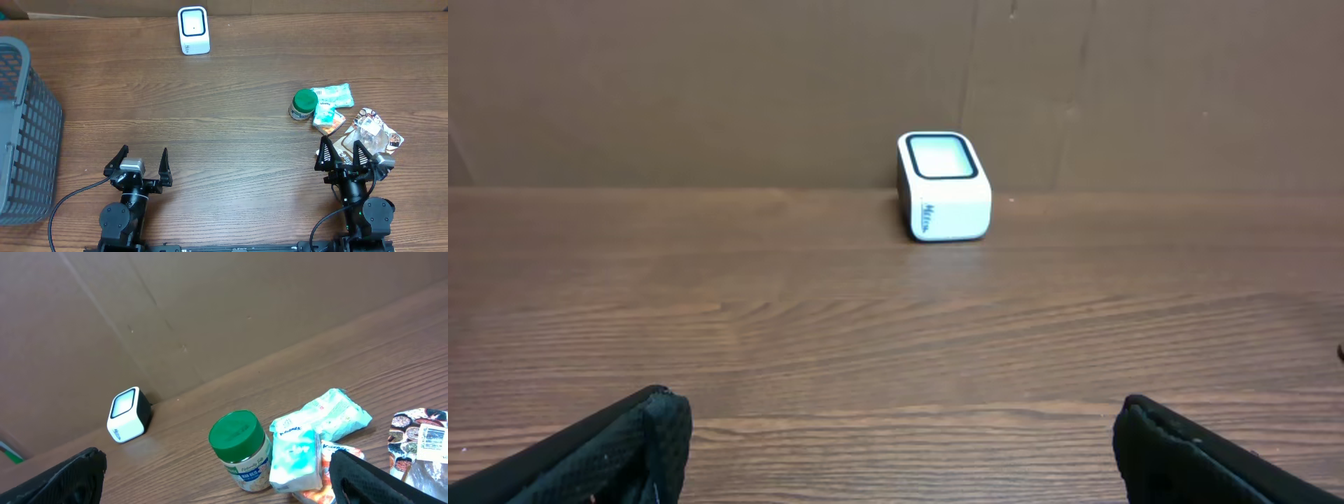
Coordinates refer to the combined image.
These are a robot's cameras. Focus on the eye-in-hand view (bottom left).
Comparing distances from the fingertips to the teal tissue pack @ column 329, row 414 and to the smaller tissue pack @ column 295, row 458, the shorter one belongs to the smaller tissue pack.
To reach the green-lidded jar @ column 241, row 450, the hand has to go right.
Depth-wise, along the approach, the green-lidded jar @ column 241, row 450 lies in front of the fingers by 12.4 cm.
